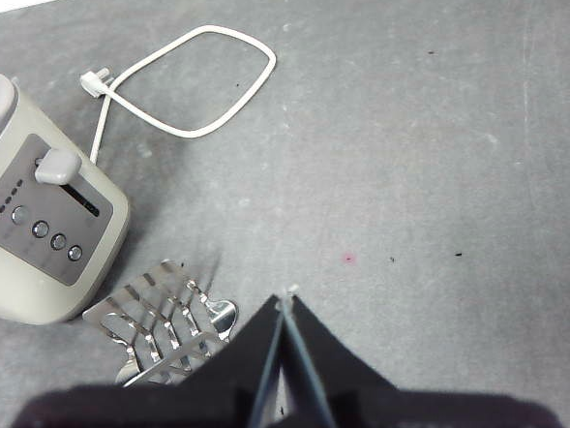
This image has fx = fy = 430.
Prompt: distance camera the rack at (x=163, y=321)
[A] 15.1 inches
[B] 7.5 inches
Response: A

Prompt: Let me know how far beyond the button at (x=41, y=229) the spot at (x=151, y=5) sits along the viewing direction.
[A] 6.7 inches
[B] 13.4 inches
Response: B

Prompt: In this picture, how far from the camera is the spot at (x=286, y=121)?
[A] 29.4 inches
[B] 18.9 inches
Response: B

